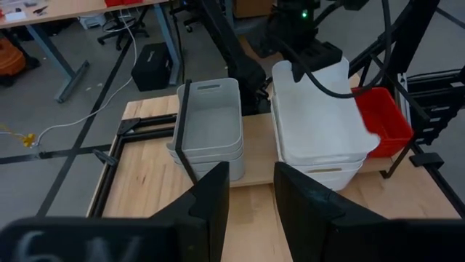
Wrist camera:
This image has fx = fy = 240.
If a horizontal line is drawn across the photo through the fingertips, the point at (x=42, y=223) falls below it.
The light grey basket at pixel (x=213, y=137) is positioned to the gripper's left.
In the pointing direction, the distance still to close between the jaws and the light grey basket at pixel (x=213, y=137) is 39.1 centimetres.
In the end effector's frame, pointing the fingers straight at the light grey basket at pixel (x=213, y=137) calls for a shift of 5.6 centimetres left and 13.2 centimetres down.
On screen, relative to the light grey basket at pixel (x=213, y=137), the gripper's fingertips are lower.
